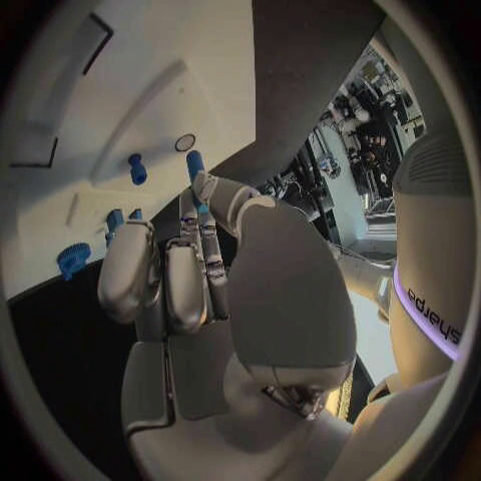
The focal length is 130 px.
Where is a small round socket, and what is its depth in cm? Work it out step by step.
Position in the image: (183, 141)
Endpoints: (177, 151), (193, 134)
Apparent size = √((193 - 177)² + (151 - 134)²) = 23 px
Actual size ≈ 2.2 cm
Depth = focal length · actual size / apparent size = 130 · 2.2 / 23 = 12.4 cm
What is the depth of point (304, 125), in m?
0.235
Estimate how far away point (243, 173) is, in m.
0.337
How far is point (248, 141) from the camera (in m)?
0.199
